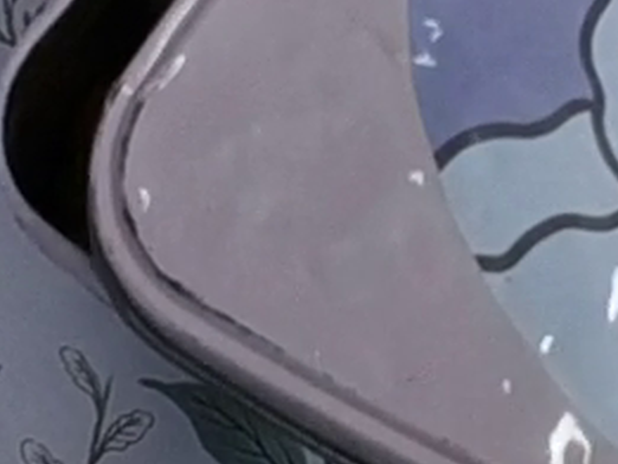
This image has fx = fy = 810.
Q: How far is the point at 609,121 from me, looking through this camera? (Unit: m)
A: ~0.099 metres.
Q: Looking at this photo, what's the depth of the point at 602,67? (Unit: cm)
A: ~10.1 centimetres.
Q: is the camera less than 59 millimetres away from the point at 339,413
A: No.
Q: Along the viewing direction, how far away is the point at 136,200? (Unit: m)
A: ~0.086 metres.
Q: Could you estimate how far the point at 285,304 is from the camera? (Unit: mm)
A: ~88 millimetres.
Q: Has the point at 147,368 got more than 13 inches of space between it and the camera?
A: No.
